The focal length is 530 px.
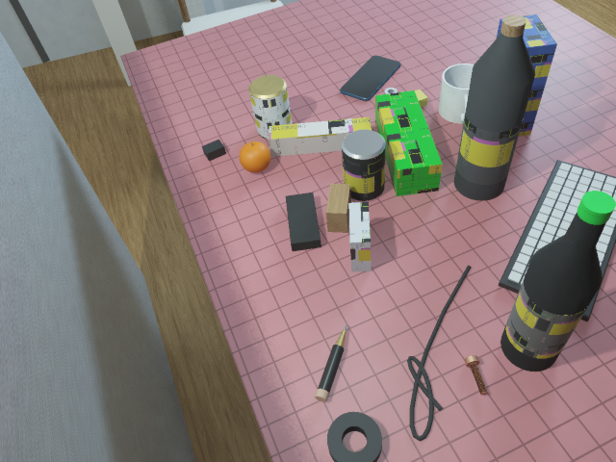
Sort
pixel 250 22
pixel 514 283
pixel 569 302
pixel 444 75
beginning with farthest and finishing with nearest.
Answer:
pixel 250 22
pixel 444 75
pixel 514 283
pixel 569 302

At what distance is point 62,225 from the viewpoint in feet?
3.51

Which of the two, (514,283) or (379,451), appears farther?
(514,283)

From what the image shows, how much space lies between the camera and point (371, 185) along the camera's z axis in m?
0.91

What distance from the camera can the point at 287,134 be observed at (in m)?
1.01

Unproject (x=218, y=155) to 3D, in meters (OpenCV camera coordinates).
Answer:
(-0.181, -0.152, 1.057)

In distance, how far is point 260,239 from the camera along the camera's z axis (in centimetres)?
91.5

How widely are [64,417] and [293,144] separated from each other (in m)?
0.60

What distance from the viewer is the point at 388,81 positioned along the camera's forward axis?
116.9 cm

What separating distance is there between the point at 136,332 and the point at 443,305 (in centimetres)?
90.2

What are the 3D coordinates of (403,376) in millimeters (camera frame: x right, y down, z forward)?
(133, 203, 732)

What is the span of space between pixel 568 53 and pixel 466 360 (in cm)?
81.1

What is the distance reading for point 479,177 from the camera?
881 millimetres

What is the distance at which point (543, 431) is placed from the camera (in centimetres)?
66.8

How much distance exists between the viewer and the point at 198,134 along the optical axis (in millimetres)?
1114

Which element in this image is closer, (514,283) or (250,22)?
(514,283)

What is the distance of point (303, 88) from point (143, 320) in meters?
0.86

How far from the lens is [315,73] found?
1214mm

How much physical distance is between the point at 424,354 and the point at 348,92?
624 millimetres

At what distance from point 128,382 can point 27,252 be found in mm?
416

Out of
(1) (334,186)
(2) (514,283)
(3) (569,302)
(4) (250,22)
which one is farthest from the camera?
(4) (250,22)

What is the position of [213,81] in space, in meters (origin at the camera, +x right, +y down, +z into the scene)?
(-0.222, -0.350, 1.234)

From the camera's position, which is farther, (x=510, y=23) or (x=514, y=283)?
(x=514, y=283)
